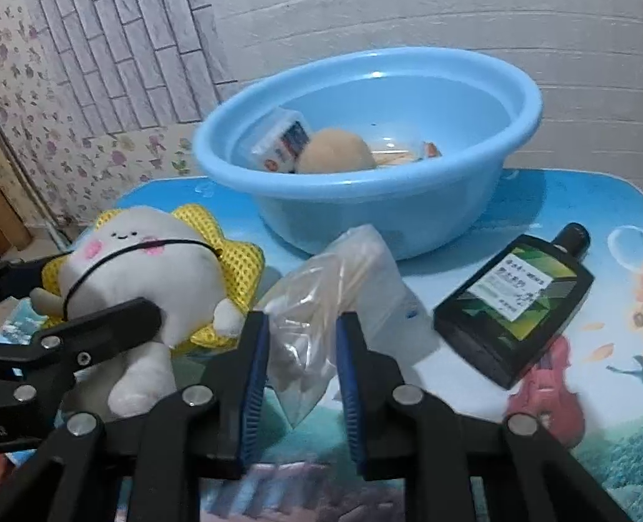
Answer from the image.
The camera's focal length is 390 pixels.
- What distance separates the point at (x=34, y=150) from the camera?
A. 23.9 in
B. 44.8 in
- B.
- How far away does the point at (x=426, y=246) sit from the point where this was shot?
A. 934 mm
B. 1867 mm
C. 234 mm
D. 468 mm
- C.
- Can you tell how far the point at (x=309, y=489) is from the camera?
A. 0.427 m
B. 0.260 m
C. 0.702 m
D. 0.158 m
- D.
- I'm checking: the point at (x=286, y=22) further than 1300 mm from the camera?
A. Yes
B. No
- B.
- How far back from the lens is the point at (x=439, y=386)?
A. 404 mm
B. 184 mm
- B.
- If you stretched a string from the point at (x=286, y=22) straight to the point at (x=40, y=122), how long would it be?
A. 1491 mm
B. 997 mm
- B.
